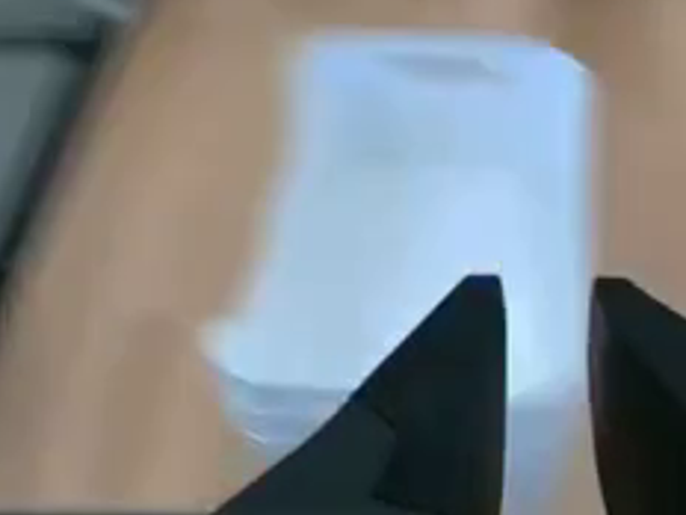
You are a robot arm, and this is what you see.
Operator: 8.9cm: is the spot at column 344, row 498 farther than that from the camera?
A: Yes
B: No
Robot: B
Operator: Tell me how far into the scene the spot at column 107, row 22 sits, measured from the camera.
A: 71.8cm
B: 131.3cm
C: 39.2cm
D: 21.4cm
Robot: A
Operator: How far does the spot at column 424, row 270 sit from the spot at column 107, row 22?
A: 36.9cm
B: 19.5cm
Robot: A
Operator: How far off is the spot at column 504, row 60 from whoever took this picture?
A: 96.4cm
B: 45.6cm
Robot: B
Operator: What is the depth value of the spot at column 4, row 10?
A: 199.0cm
B: 101.1cm
C: 141.8cm
Robot: A
Operator: Depth to the spot at column 412, row 445, please.
A: 3.5cm
B: 6.9cm
Robot: B
Operator: Quick check: how far is the spot at column 412, row 445 from the spot at column 344, row 498?
Robot: 0.8cm
